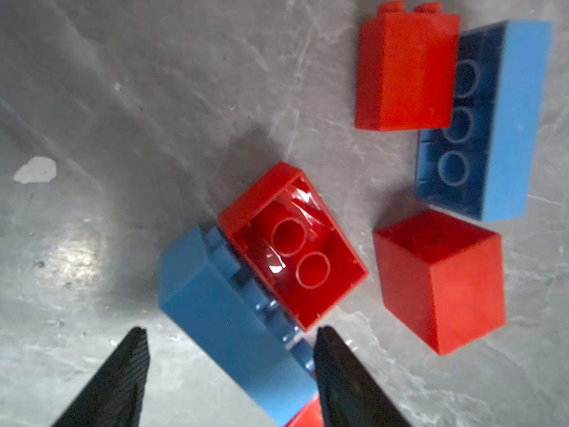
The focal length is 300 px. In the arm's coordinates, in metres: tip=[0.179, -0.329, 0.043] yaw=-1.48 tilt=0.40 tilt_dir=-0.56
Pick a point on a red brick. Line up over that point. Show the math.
Red brick: pixel (290, 261)
Going straight down, the gripper lands at: (240, 341)
Error right in the image ≈ 0.021 m
Error up in the image ≈ 0.018 m
Image right, in the arm's axes = (cos(yaw), sin(yaw)) = (cos(-1.48), sin(-1.48)) = (0.091, -0.996)
Image up, in the arm's axes = (-sin(yaw), cos(yaw)) = (0.996, 0.091)
Move = error right * image right + error up * image up = 0.021 * (0.091, -0.996) + 0.018 * (0.996, 0.091) = (0.020, -0.019) m
Goal = tip + move = (0.179, -0.329) + (0.020, -0.019) = (0.199, -0.348) m
Distance to move = sqrt(0.020^2 + (-0.019)^2) = 0.028 m
Lined up before the move (within 0.02 m)? 0.028 >= 0.02, so no
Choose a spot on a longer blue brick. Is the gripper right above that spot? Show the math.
Longer blue brick: pixel (488, 124)
Going straight down, the gripper lands at: (240, 341)
Error right in the image ≈ 0.090 m
Error up in the image ≈ 0.063 m
Image right, in the arm's axes = (cos(yaw), sin(yaw)) = (cos(-1.48), sin(-1.48)) = (0.091, -0.996)
Image up, in the arm's axes = (-sin(yaw), cos(yaw)) = (0.996, 0.091)
Move = error right * image right + error up * image up = 0.090 * (0.091, -0.996) + 0.063 * (0.996, 0.091) = (0.071, -0.084) m
Goal = tip + move = (0.179, -0.329) + (0.071, -0.084) = (0.250, -0.413) m
Distance to move = sqrt(0.071^2 + (-0.084)^2) = 0.110 m
Lined up (within 0.02 m)? 0.110 >= 0.02, so no
